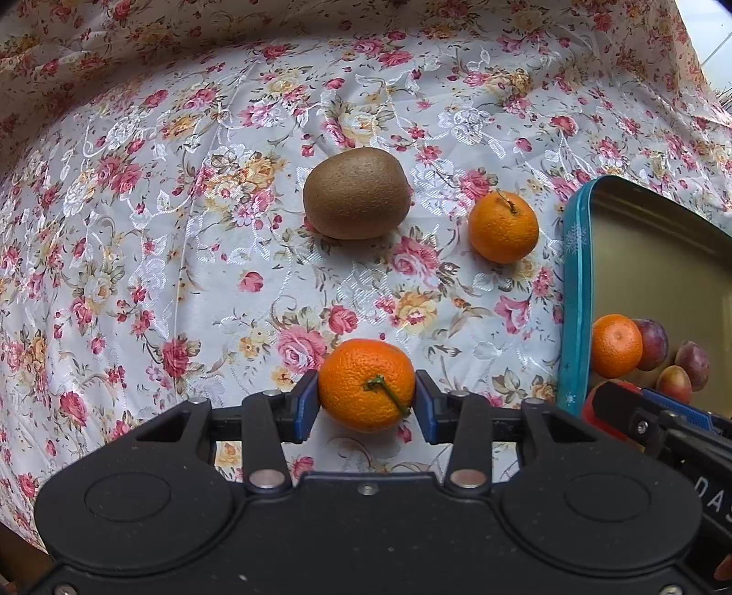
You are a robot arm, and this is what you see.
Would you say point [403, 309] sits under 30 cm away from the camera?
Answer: yes
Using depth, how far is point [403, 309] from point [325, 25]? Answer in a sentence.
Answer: I get 27.8 cm.
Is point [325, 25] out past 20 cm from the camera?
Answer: yes
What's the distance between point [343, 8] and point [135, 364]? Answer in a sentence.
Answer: I'd say 33.7 cm.
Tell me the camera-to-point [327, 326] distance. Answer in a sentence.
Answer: I'd estimate 18.9 cm.
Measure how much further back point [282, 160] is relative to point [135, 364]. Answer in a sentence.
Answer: Point [282, 160] is 3.3 cm farther back.
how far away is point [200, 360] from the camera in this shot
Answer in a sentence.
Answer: It's about 18.0 cm away.
